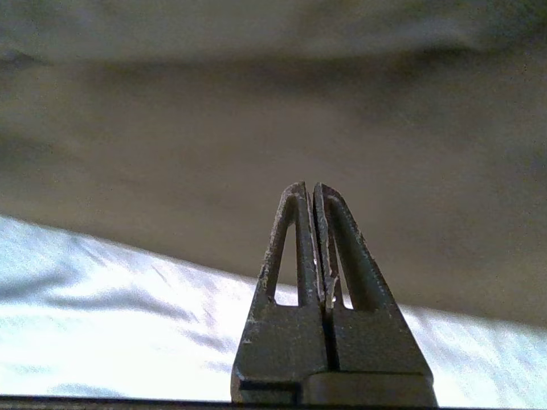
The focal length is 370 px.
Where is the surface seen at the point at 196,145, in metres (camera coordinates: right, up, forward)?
(-0.043, 0.034, 0.208)

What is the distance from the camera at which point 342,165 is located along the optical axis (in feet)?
0.637

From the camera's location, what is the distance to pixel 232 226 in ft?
0.711

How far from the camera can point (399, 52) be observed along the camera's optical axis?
0.173 m

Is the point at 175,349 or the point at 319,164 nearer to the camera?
the point at 319,164

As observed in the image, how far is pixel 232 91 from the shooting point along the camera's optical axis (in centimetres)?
19.5

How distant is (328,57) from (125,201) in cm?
14.6

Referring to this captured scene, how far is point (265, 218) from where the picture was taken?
0.694ft

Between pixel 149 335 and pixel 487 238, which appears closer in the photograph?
pixel 487 238

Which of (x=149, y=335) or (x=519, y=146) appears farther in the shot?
(x=149, y=335)

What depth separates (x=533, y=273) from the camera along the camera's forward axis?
0.186m

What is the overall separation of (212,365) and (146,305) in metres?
0.067

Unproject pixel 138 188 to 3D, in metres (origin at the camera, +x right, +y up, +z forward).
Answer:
(-0.082, 0.010, 0.223)

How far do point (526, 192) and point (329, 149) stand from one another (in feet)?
0.324

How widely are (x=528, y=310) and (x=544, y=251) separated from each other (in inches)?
1.53

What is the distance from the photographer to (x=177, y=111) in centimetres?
20.5

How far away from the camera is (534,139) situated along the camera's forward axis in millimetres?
170

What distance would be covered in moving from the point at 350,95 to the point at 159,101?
0.345ft

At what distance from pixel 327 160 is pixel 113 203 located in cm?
13.6

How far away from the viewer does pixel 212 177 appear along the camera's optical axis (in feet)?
0.691

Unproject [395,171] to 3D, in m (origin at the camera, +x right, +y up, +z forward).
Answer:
(0.064, 0.018, 0.192)
